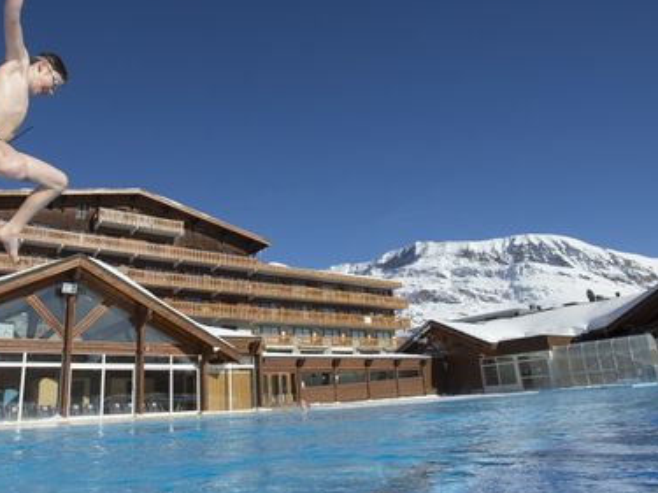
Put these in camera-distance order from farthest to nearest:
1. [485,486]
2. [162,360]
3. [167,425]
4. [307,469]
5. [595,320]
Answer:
1. [595,320]
2. [162,360]
3. [167,425]
4. [307,469]
5. [485,486]

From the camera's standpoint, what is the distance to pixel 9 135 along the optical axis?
11.0 ft

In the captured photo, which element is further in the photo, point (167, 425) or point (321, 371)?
point (321, 371)

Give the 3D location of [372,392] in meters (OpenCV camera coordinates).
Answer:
(2.19, 7.52, 29.66)

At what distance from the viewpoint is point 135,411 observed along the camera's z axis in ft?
60.0

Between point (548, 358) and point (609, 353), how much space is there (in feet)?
11.5

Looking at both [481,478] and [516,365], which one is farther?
[516,365]

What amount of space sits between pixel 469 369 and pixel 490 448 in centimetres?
2845

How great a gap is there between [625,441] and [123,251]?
2821 cm

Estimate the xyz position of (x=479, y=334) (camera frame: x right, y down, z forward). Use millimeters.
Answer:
(8612, 5073, 33559)

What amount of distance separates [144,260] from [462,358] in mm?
19365

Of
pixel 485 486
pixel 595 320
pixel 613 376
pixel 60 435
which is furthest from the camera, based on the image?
pixel 595 320

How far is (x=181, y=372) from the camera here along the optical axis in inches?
809

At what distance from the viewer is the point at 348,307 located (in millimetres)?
42589

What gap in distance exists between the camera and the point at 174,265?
3384 centimetres

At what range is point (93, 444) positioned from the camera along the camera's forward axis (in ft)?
31.2

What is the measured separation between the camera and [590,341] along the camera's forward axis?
102 ft

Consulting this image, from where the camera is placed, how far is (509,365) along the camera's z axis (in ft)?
106

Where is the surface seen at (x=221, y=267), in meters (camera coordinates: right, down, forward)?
(-6.87, 1.36, 35.94)

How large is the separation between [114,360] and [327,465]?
1502 centimetres

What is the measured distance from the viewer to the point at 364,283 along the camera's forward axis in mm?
43555

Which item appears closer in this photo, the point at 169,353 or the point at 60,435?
the point at 60,435

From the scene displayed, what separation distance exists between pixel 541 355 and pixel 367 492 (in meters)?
29.1
